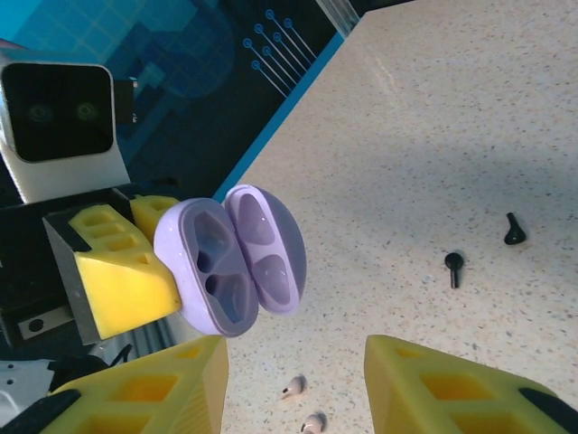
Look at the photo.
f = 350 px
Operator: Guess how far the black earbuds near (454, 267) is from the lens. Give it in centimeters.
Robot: 31.0 cm
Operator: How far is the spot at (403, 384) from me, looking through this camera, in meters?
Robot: 0.065 m
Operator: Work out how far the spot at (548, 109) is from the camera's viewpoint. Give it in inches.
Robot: 13.3 in
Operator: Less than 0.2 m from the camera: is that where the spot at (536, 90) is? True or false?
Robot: false
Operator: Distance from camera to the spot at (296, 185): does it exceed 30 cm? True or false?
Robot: true
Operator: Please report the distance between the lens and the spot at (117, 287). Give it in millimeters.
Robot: 122 mm
